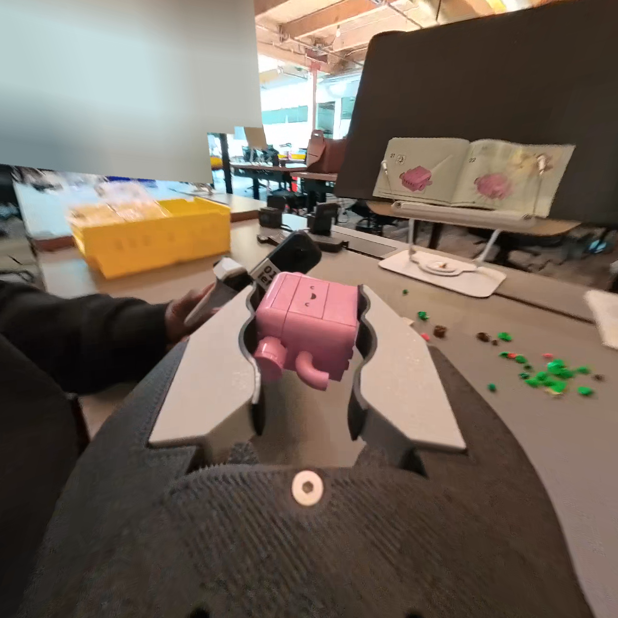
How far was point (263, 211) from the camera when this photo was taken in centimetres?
83.8

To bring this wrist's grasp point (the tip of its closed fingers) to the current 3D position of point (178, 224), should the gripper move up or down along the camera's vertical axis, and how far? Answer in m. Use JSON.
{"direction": "up", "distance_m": 0.160}

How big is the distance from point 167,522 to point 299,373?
0.075 metres

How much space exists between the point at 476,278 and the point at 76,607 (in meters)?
0.630

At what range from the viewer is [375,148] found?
492mm

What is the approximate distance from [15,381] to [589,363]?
0.601m

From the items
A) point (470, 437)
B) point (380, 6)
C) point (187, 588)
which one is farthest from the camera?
point (380, 6)

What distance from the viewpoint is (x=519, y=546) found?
0.046 metres

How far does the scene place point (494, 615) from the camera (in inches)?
1.44

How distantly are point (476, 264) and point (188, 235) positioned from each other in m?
0.618

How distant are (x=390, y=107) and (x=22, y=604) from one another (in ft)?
2.259

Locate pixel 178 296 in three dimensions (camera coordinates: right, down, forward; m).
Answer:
(-0.228, -0.022, 0.451)

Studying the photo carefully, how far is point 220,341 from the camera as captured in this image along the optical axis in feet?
0.301

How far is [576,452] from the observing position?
0.736ft

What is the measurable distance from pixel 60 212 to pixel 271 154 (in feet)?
7.742

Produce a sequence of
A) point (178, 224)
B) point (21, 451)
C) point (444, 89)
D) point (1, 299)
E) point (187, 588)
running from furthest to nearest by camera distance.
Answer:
point (178, 224)
point (444, 89)
point (1, 299)
point (21, 451)
point (187, 588)

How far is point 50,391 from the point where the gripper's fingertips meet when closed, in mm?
265

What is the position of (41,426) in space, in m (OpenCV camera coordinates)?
(-0.215, 0.094, 0.208)

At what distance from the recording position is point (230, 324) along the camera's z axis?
0.327 feet

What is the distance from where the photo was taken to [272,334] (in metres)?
0.121

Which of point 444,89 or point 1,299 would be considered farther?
point 444,89

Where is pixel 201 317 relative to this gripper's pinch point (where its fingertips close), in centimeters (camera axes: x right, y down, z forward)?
(-8.1, 2.1, 4.3)

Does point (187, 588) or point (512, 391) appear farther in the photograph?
point (512, 391)

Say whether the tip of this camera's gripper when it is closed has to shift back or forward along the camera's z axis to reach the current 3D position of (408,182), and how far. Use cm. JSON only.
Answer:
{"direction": "forward", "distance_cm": 31.3}

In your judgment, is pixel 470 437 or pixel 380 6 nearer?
pixel 470 437

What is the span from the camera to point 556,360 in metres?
0.319

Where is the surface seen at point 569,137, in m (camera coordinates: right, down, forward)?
(0.371, -0.245, 0.369)
